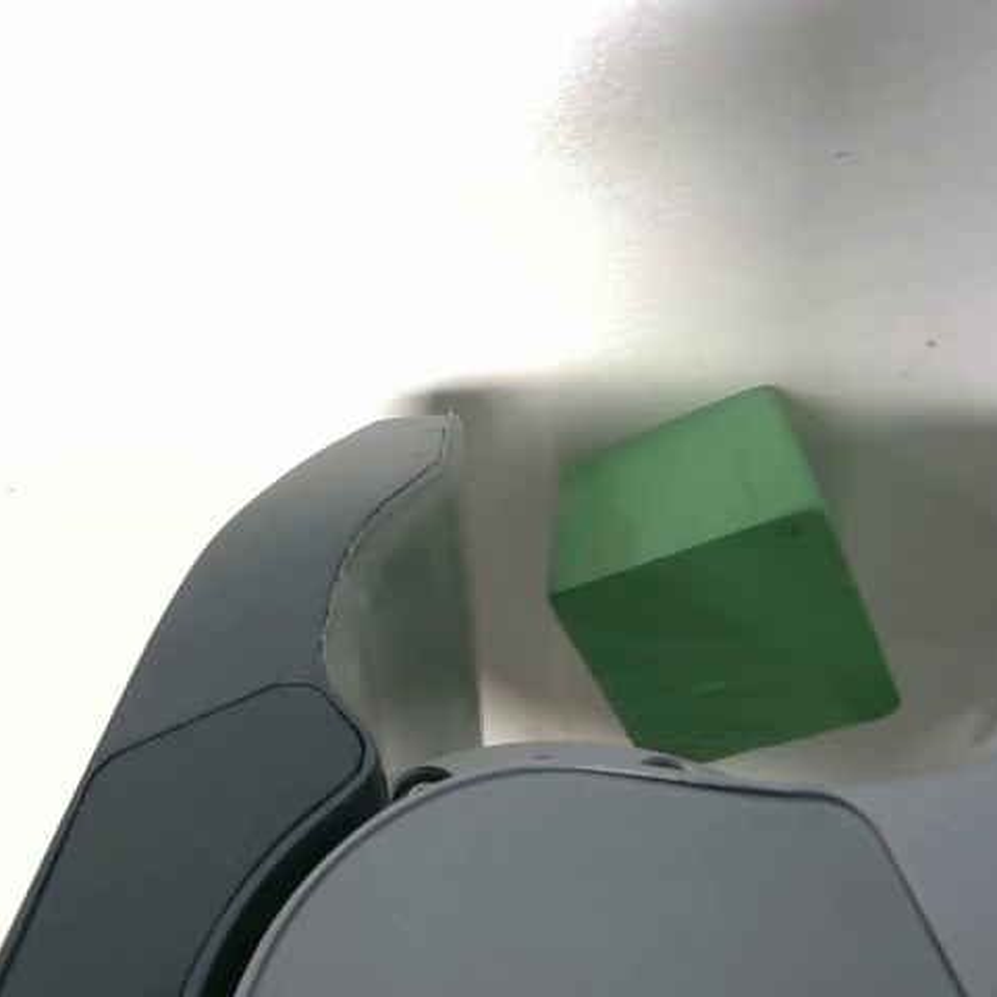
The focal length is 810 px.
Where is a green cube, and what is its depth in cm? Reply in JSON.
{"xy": [705, 597], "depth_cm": 11.1}
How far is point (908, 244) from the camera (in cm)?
12.3
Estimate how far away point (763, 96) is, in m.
0.116
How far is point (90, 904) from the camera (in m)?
0.060
